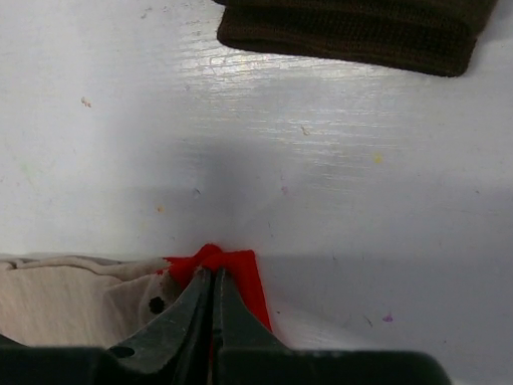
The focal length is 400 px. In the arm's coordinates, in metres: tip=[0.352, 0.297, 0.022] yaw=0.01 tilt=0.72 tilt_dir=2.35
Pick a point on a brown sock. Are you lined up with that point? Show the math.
Brown sock: pixel (414, 31)
Going straight down, the gripper lands at: (230, 268)
Error right in the image ≈ 0.057 m
Error up in the image ≈ 0.082 m
Image right, in the arm's axes = (cos(yaw), sin(yaw)) = (cos(0.01), sin(0.01)) = (1.000, 0.010)
Image up, in the arm's axes = (-sin(yaw), cos(yaw)) = (-0.010, 1.000)
Move = error right × image right + error up × image up = 0.057 × (1.000, 0.010) + 0.082 × (-0.010, 1.000) = (0.056, 0.083) m
New position = tip + move = (0.352, 0.297) + (0.056, 0.083) = (0.408, 0.380) m
Length of the move = √(0.056² + 0.083²) = 0.100 m
Lined up (within 0.02 m)? 0.100 ≥ 0.02, so no
